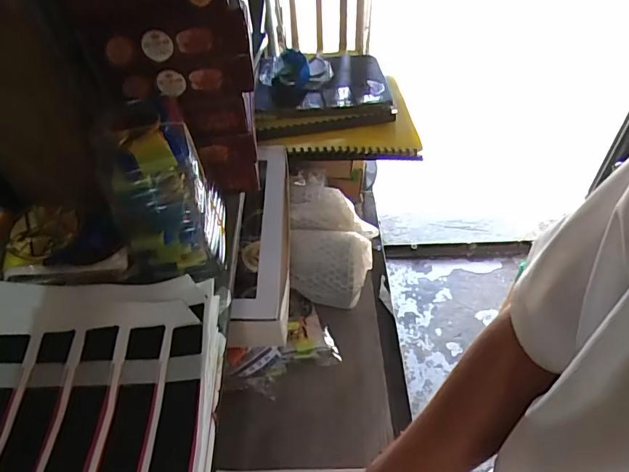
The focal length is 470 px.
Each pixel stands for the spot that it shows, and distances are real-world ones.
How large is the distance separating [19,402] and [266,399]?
0.35 metres

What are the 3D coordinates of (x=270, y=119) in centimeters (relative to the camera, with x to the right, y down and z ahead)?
(-7.3, -19.3, 77.0)

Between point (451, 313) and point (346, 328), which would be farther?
point (451, 313)

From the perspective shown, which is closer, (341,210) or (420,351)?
(341,210)

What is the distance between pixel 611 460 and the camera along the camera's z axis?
0.928 feet

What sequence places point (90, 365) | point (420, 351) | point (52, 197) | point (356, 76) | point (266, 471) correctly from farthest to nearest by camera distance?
point (420, 351), point (356, 76), point (266, 471), point (52, 197), point (90, 365)

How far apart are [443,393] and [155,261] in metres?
0.29

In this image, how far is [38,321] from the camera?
0.37m

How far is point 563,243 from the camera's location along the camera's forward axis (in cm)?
35.4

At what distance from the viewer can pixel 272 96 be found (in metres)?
0.83

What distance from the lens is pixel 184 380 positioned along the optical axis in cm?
33.6

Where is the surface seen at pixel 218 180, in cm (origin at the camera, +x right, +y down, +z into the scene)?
(-9.9, -5.7, 48.2)

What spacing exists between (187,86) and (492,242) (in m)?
1.60

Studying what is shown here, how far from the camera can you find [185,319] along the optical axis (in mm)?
365

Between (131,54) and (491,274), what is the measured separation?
1593 millimetres

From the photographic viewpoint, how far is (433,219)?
1.90 meters

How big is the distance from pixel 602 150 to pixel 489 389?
1.82m

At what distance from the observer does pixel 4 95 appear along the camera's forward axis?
38.7cm

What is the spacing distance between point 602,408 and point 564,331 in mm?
88

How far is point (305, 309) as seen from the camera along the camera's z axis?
0.71 metres

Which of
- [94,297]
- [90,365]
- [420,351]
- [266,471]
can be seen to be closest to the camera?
[90,365]

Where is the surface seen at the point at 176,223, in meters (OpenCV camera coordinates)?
(-0.113, -0.010, 0.384)
